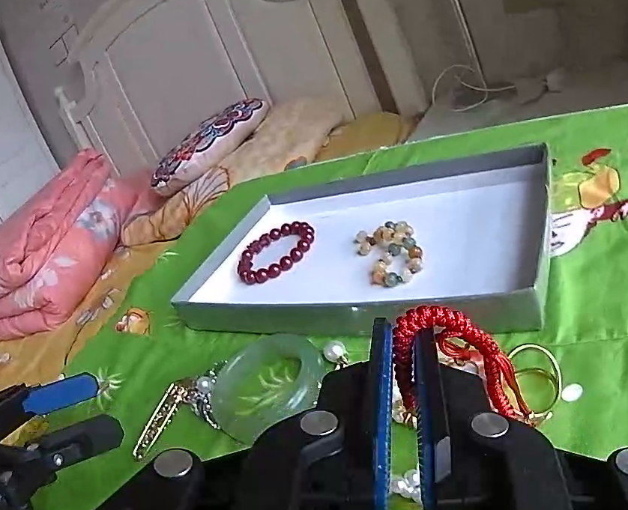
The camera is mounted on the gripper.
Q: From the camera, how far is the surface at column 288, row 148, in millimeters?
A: 1060 millimeters
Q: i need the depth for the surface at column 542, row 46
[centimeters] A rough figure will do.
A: 91 centimeters
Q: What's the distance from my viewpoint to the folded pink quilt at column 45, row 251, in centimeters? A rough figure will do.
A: 104 centimeters
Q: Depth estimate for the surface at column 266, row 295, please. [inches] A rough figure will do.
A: 15 inches
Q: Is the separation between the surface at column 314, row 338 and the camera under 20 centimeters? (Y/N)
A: N
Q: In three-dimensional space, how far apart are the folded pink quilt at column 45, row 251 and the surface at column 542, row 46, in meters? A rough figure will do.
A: 1.33 meters
